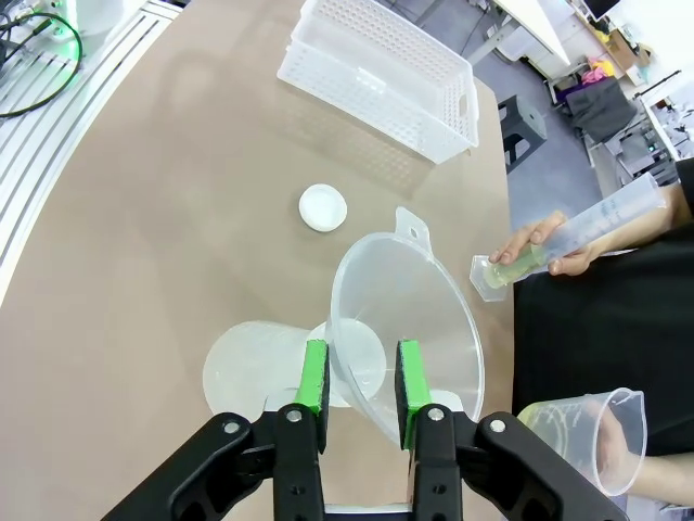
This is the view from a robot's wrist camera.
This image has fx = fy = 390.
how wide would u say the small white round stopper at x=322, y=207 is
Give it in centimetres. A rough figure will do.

5 cm.

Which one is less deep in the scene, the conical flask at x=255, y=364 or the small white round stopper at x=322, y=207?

The conical flask.

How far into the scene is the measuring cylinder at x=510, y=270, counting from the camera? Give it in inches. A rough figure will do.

19 in.

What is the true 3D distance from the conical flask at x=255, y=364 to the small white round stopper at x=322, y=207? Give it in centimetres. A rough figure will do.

18 cm.

